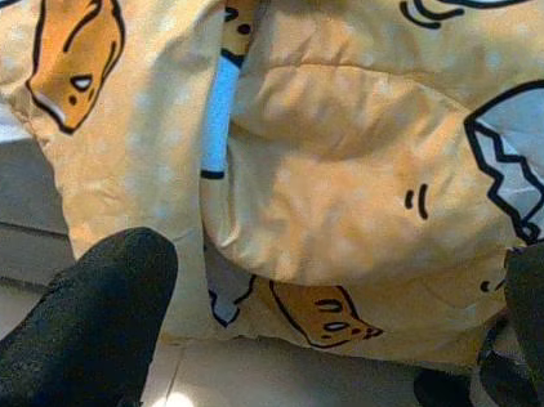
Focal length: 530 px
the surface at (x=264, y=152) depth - 41.2 centimeters.
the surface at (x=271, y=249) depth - 41.1 centimeters.
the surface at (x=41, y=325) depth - 6.7 centimeters.
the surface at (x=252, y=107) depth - 39.5 centimeters.
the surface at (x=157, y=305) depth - 9.5 centimeters.
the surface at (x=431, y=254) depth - 39.5 centimeters.
